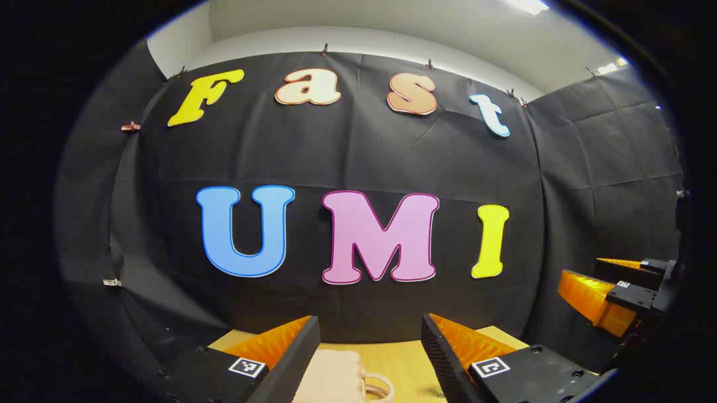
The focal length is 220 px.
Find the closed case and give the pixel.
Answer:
(332, 392)

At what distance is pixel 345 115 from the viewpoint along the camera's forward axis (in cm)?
70.3

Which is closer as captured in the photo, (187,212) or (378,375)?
(378,375)

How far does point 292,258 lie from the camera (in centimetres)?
61.2

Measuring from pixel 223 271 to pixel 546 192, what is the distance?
134.3 centimetres

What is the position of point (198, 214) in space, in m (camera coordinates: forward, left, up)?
(0.582, 0.549, -0.035)

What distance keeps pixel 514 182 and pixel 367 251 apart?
0.658 metres

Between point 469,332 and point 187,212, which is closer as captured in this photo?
point 469,332

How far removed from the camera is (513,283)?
0.631m

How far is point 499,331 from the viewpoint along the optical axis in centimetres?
57.2

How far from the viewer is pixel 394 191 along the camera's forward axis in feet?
2.168

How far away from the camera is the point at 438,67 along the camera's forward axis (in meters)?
0.842

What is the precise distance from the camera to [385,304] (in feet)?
2.017

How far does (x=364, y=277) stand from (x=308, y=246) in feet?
0.668

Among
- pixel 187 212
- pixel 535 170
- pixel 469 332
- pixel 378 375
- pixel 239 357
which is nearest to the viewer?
pixel 239 357

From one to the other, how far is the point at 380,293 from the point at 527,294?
26.18 inches

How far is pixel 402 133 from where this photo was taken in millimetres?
704

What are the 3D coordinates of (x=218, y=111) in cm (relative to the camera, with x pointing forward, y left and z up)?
(64.1, 55.1, 41.4)
